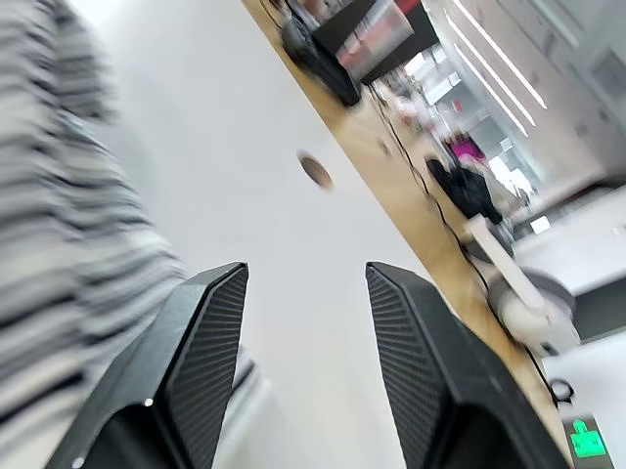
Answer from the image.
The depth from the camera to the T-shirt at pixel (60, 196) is four inches.
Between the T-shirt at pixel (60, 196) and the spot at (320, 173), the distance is ten inches.
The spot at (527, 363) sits twenty inches from the camera.
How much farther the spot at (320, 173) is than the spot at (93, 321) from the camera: nine inches.
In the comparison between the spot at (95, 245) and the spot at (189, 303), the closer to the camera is the spot at (189, 303).
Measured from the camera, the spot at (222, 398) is three inches away.
